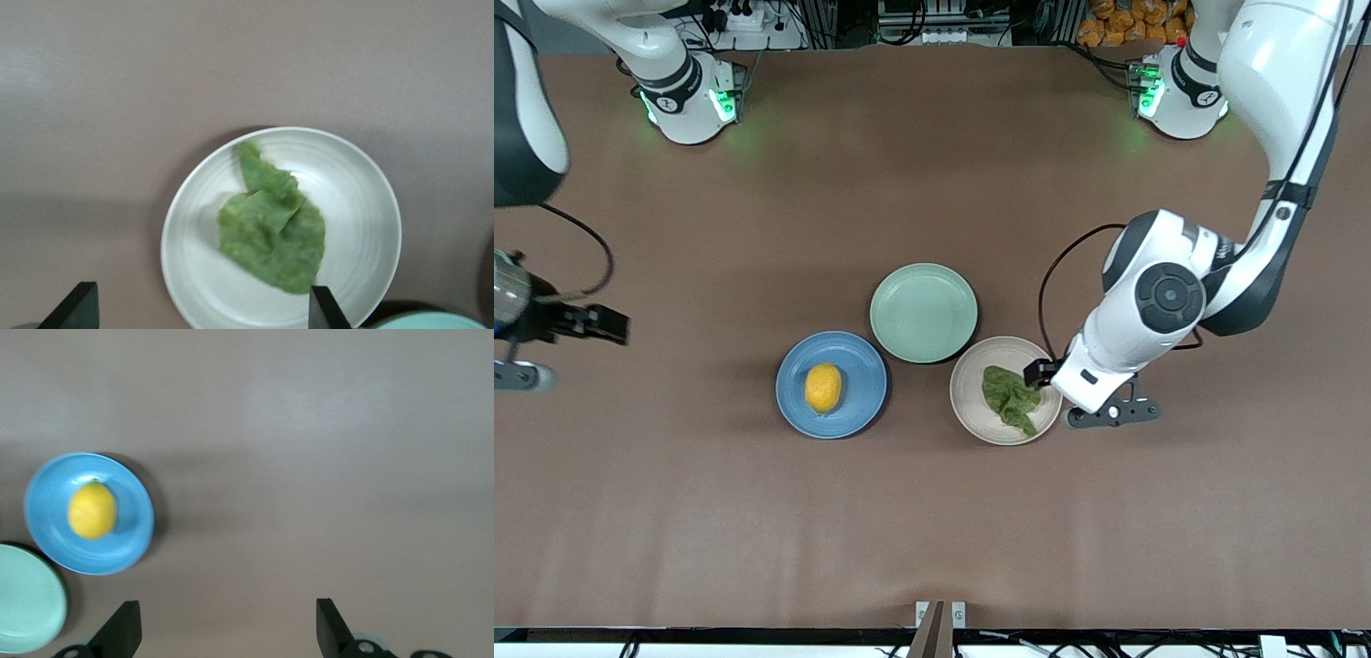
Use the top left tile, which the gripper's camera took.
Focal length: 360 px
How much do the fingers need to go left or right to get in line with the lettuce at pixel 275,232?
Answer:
Right 0.049 metres.
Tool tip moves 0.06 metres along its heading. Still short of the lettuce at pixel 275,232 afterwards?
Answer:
Yes.
